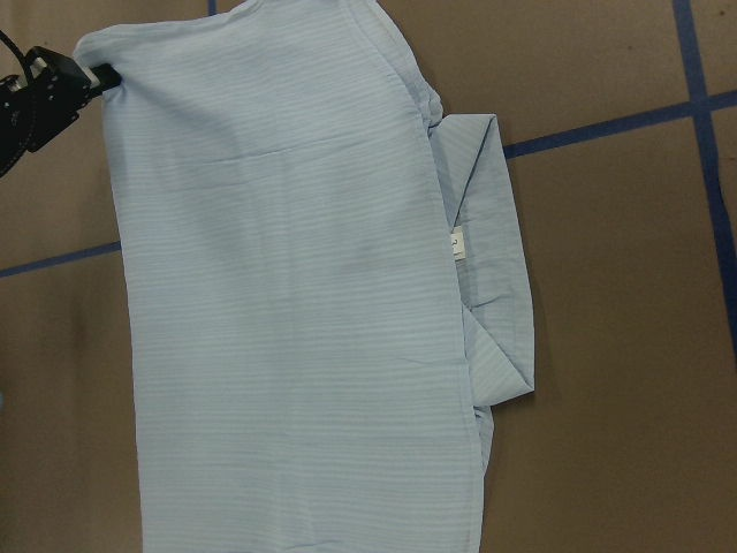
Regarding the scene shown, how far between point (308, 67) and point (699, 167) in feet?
1.056

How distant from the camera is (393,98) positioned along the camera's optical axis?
0.434 m

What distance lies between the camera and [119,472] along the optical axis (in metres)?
0.536

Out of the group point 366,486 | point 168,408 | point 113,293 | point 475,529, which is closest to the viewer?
point 475,529

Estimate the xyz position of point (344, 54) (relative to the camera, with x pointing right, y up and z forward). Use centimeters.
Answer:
(-2.2, 19.0, 46.0)

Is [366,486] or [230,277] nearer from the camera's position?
[366,486]

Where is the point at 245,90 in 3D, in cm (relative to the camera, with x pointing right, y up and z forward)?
(-11.8, 17.6, 50.7)

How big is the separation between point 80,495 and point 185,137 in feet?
1.280

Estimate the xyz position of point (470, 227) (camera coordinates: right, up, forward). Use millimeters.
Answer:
(74, 35, 394)

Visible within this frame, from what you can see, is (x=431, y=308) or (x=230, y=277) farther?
(x=230, y=277)

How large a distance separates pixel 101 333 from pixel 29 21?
0.441m

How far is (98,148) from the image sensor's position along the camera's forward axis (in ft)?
1.965

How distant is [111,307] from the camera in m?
0.563

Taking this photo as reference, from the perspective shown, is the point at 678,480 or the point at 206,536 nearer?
the point at 678,480

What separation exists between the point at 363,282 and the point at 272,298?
0.300 feet

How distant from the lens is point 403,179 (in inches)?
16.58

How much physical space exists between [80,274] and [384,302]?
37.5 centimetres

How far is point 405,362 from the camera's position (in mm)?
407

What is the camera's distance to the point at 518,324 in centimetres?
37.2

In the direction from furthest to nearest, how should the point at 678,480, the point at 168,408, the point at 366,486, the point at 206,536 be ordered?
1. the point at 168,408
2. the point at 206,536
3. the point at 366,486
4. the point at 678,480

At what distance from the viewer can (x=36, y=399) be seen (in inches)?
23.84

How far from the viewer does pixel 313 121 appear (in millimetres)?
467

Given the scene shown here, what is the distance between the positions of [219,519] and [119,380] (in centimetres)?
18.2
